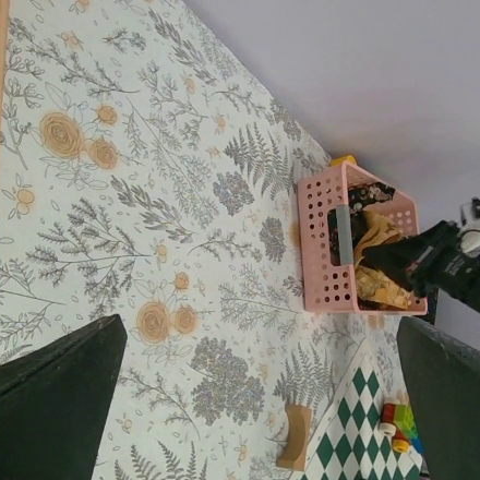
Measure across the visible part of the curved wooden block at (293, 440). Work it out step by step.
Physical span ≈ 7.4 cm
Endpoints: (289, 468), (300, 405)
Span in pixels = √((300 - 289)² + (468 - 405)²) = 64 px
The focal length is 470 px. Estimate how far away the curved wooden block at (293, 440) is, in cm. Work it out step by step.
Distance from the camera = focal length · physical span / span in pixels = 470 · 7.4 / 64 = 54.3 cm
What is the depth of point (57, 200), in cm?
38.0
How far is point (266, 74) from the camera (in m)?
0.64
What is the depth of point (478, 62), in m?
0.58
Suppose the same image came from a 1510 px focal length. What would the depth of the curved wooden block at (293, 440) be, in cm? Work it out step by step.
Distance from the camera = focal length · physical span / span in pixels = 1510 · 7.4 / 64 = 174.6 cm
